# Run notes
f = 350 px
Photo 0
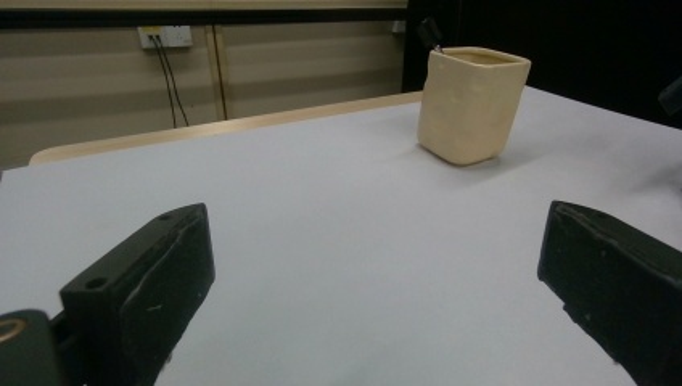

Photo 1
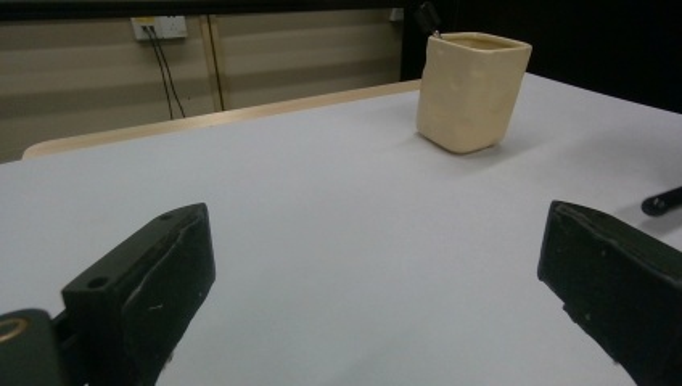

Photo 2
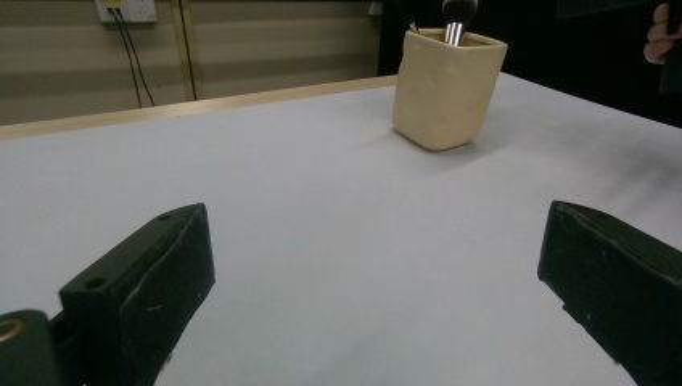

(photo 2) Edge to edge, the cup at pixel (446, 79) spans 10.0 cm.
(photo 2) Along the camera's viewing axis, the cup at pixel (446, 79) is 32.7 cm out.
